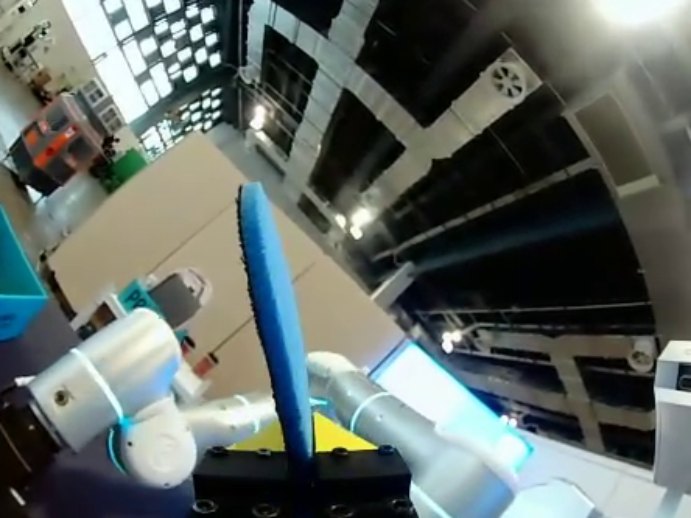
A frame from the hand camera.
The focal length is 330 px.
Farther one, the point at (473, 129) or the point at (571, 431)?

The point at (571, 431)

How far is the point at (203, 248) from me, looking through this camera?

Around 2.11 metres

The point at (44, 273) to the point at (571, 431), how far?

Around 9.74 metres

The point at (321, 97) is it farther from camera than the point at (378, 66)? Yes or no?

Yes

